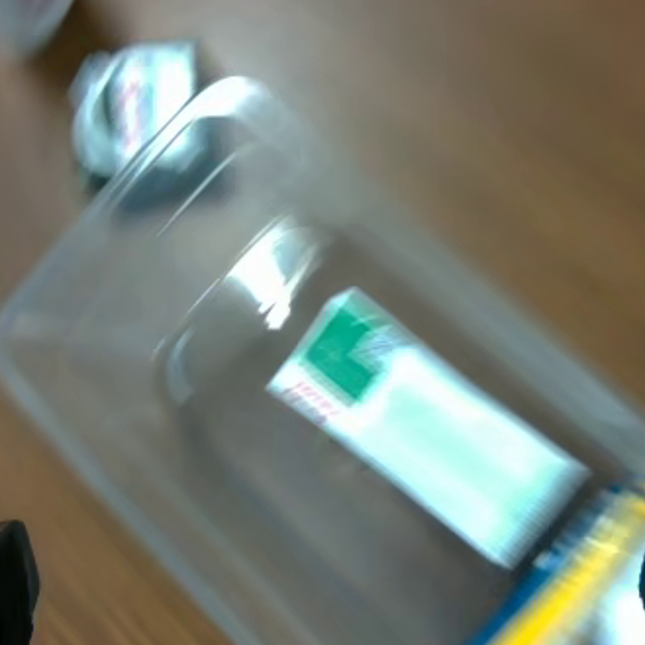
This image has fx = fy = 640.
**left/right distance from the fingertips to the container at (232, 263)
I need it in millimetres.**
62 to the left

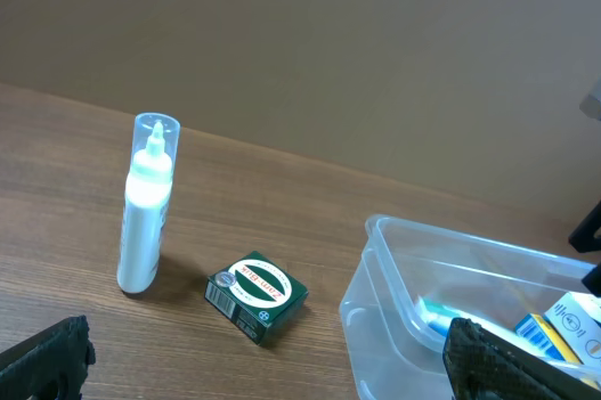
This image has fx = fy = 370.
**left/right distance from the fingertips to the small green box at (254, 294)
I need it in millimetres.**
12 to the left

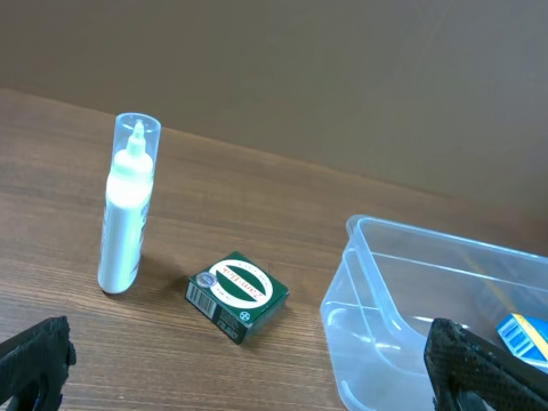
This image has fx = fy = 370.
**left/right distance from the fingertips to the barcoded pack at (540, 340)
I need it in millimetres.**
270 to the right

